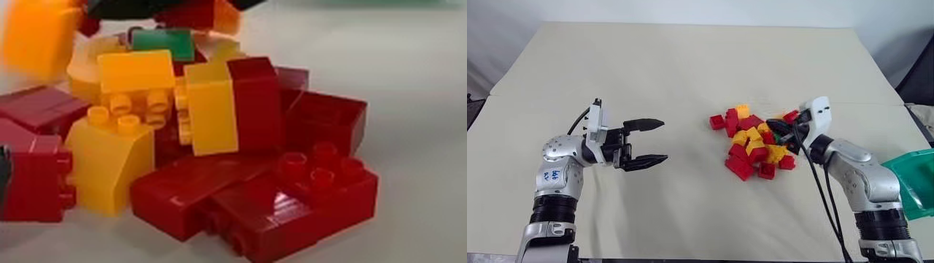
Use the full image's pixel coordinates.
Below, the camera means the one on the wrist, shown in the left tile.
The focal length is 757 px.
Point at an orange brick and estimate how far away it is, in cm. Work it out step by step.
Position in the image: (43, 31)
Endpoints: (0, 26), (73, 44)
Span in the image = sqrt((73 - 0)^2 + (44 - 26)^2) = 75 px
Physical span ≈ 4.1 cm
Depth = focal length * physical span / span in the image = 757 * 4.1 / 75 = 41.4 cm
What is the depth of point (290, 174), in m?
0.294
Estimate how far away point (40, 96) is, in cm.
33.9
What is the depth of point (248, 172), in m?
0.303
